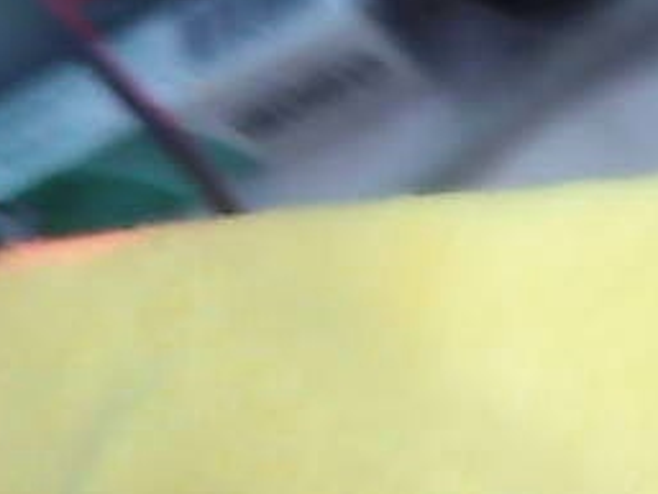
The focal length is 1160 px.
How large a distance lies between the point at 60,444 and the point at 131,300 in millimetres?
17

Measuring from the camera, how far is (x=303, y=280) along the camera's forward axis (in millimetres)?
128

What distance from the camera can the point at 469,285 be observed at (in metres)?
0.121

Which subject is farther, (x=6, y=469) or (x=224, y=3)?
(x=224, y=3)

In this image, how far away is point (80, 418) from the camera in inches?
5.19

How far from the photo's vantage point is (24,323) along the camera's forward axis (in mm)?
144

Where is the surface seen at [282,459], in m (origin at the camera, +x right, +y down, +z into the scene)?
(-0.004, 0.021, 0.115)

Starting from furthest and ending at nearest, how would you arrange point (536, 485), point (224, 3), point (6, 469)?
1. point (224, 3)
2. point (6, 469)
3. point (536, 485)

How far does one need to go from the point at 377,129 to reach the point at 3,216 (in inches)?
2.56

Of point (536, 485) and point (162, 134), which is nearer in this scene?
point (536, 485)

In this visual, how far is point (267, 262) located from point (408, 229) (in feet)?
0.053

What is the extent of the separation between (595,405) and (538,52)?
0.089 metres

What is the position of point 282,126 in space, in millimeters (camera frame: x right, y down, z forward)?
(-8, -21, 206)

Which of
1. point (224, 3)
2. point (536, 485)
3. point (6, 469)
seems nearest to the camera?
point (536, 485)

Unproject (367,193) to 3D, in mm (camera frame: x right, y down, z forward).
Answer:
(6, -9, 199)

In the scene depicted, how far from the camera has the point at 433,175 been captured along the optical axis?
19.4 centimetres

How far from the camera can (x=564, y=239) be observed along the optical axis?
0.121 meters

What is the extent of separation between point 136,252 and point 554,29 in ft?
0.258

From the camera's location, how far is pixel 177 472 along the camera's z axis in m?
0.120

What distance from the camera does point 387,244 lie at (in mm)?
127

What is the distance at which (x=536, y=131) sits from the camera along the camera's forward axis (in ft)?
0.614

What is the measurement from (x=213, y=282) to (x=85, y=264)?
0.020 metres
